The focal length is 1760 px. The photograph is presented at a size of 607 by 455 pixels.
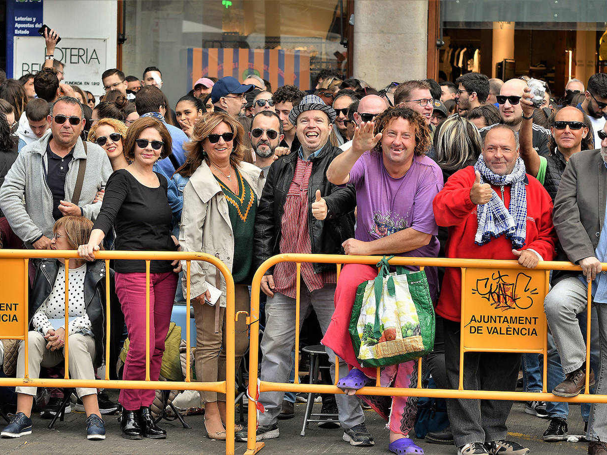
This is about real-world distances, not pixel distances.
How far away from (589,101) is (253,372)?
25.5ft

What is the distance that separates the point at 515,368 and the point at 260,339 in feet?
10.0

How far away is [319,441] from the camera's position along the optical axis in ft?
41.5

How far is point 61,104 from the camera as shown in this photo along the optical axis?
45.9 feet

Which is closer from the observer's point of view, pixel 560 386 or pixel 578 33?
pixel 560 386

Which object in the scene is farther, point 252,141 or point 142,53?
point 142,53

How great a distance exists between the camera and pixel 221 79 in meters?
18.9

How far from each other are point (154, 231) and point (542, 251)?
2.83 m

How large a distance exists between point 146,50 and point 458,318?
16762mm

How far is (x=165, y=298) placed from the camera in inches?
503

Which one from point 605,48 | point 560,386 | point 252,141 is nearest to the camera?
point 560,386

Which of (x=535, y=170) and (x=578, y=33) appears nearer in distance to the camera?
(x=535, y=170)

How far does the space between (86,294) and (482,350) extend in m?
3.08

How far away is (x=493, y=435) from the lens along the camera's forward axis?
1205cm

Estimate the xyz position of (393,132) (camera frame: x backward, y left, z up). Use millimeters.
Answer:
(-11767, -603, 635)

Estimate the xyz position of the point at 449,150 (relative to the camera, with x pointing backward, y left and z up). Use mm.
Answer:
(-12752, -1053, 555)

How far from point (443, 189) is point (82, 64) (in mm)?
16181

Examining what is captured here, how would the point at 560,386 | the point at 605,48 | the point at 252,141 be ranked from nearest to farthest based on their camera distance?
the point at 560,386
the point at 252,141
the point at 605,48

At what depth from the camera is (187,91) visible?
89.2 ft

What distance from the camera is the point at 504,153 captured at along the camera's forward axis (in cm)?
1153

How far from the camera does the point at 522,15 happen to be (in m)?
25.8

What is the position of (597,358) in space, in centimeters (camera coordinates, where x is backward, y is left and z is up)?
(-1235, -206, -92)

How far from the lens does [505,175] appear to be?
38.0 ft
